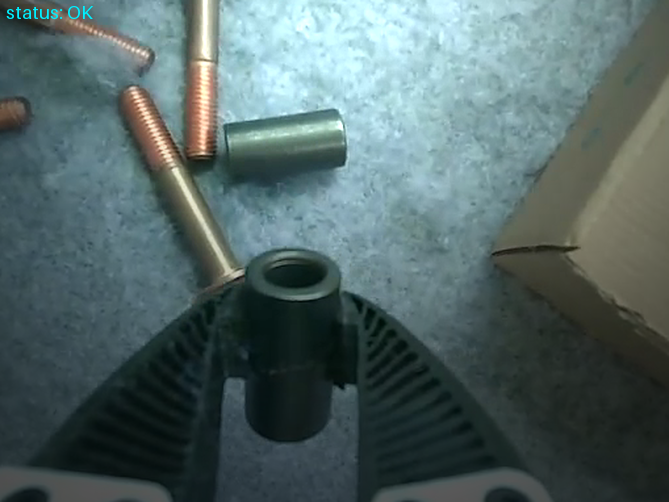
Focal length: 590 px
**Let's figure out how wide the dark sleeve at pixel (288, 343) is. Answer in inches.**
0.8 in.

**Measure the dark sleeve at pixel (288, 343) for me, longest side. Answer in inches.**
1.5 in.

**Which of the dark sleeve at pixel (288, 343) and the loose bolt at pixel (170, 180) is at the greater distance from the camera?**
The loose bolt.

